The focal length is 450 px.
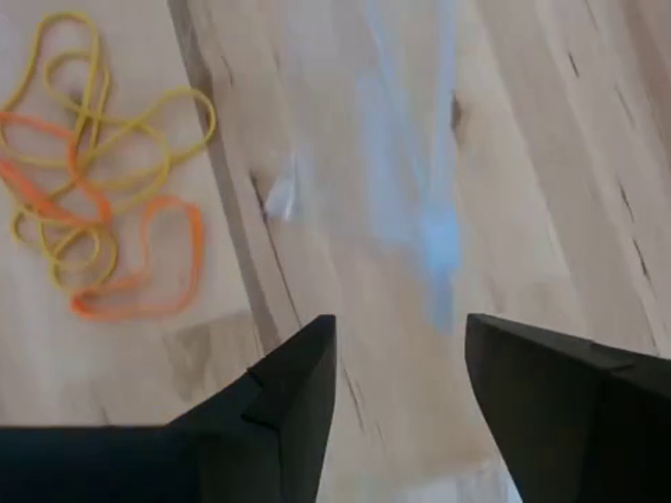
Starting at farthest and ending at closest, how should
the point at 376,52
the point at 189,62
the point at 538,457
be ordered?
the point at 376,52 > the point at 189,62 > the point at 538,457

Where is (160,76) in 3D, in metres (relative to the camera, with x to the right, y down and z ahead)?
(-0.084, -0.084, 0.222)

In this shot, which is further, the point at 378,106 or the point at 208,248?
the point at 378,106

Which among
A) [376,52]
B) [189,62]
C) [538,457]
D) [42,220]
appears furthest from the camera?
[376,52]

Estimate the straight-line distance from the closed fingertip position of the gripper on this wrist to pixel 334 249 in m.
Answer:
0.12

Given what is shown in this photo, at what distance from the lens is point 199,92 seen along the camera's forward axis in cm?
22.4

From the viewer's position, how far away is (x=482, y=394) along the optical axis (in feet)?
0.31

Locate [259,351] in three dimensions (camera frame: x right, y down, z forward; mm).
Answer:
(-35, 46, 209)

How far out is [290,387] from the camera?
6.7 cm

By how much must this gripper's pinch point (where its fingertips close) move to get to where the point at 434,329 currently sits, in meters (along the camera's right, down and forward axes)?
(0.034, 0.021, 0.120)

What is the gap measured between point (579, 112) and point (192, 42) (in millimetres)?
229

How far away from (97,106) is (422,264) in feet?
0.57

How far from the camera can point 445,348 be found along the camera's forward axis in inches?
8.97

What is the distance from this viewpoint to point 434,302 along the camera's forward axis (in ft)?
0.76

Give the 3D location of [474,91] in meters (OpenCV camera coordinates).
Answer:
(0.081, -0.093, 0.259)

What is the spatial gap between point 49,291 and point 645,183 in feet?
1.09

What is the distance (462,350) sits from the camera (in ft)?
0.75

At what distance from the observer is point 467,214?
244 mm

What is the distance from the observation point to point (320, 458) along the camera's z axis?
8.7 centimetres

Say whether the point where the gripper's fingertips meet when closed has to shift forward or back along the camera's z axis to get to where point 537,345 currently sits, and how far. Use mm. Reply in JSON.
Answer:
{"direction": "back", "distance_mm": 32}

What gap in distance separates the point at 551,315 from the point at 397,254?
0.10 meters

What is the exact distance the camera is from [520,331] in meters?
0.09

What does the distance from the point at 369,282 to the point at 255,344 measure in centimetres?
6.2

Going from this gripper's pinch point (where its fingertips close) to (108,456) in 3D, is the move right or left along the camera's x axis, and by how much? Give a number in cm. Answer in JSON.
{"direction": "left", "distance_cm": 3.3}

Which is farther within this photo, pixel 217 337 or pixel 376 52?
pixel 376 52

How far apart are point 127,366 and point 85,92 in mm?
124

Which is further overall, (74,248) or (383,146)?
(383,146)
